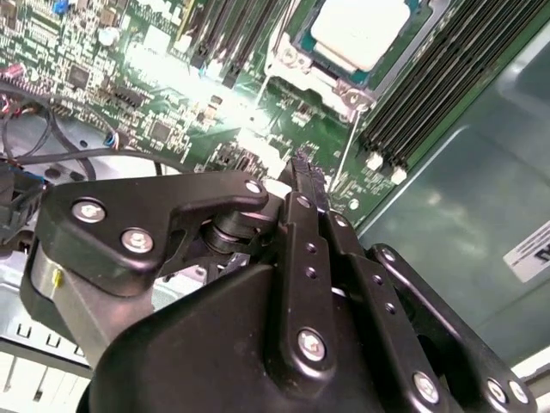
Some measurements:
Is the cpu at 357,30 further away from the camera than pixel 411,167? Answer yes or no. no
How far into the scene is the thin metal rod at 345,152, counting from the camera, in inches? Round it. About 9 in from the camera.
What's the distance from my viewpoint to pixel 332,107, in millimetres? I'd estimate 204 mm.
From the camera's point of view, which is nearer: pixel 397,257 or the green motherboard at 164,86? Pixel 397,257 is in front.
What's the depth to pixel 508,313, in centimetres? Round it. Close to 14 cm.
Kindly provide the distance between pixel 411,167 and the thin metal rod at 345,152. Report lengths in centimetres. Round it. About 5 cm apart.
